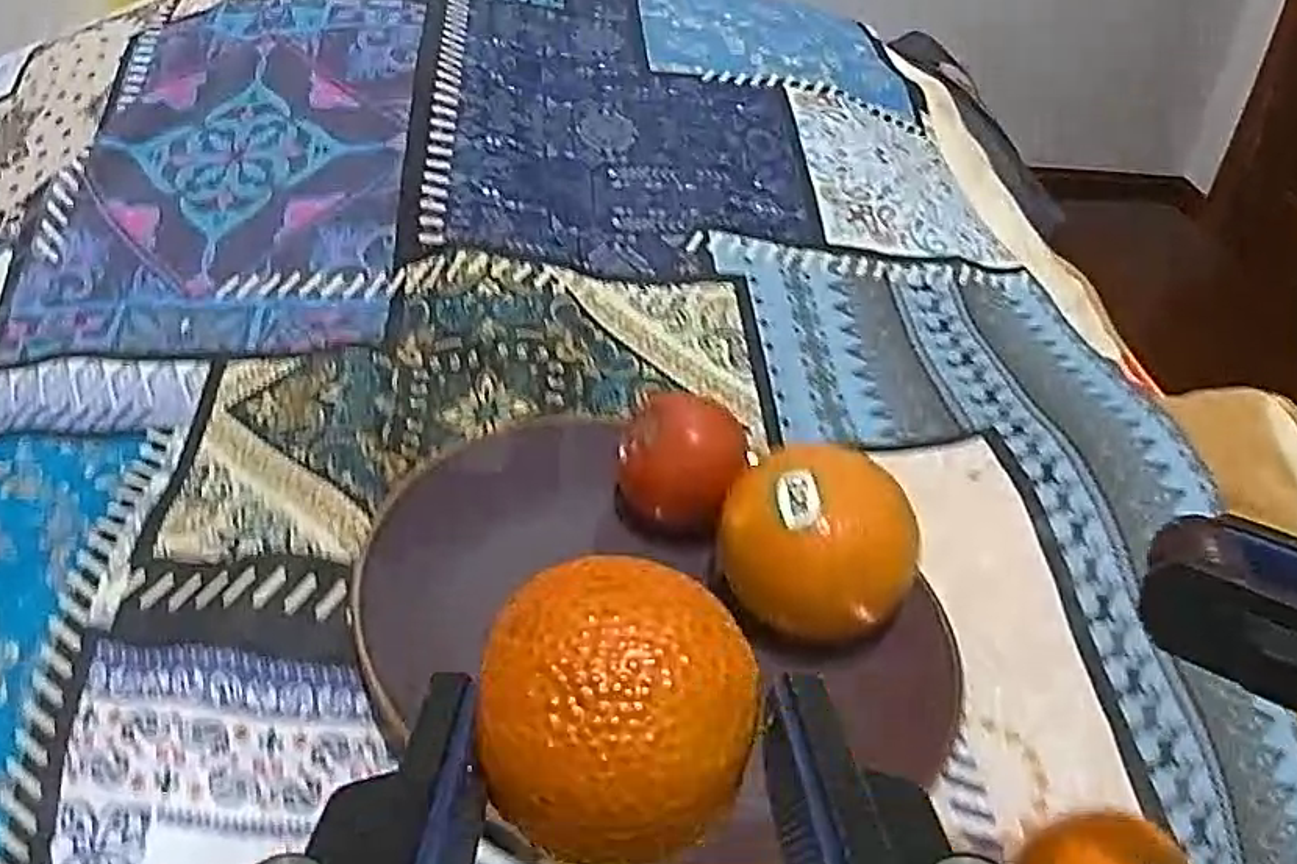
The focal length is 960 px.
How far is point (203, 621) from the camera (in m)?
0.273
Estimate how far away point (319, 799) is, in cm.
24.4
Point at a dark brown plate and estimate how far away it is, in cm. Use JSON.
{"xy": [521, 500], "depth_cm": 33.5}
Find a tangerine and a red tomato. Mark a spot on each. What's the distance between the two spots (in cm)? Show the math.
Tangerine: at (616, 713), depth ≈ 9.8 cm
Red tomato: at (686, 452), depth ≈ 32.6 cm
Difference in the image plane ≈ 3.4 cm
Depth difference = 32.6 − 9.8 = 22.8 cm
Distance = √(difference in the image plane² + depth difference²) = √(3.4² + 22.8²) = 23.1 cm
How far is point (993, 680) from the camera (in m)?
0.309
